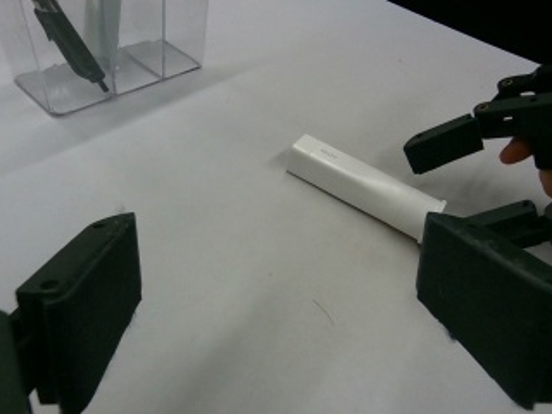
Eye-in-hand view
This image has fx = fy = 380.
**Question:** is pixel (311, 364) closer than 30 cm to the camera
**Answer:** yep

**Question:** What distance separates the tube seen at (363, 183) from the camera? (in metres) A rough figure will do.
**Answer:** 0.21 m or so.

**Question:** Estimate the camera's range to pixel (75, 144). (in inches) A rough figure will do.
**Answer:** I'd say 8 in.

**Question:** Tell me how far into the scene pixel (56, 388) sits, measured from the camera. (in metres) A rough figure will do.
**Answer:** Roughly 0.06 m.

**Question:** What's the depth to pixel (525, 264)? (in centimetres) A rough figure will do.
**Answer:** Somewhere near 7 cm.

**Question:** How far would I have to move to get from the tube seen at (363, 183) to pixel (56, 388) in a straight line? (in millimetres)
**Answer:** 176 mm

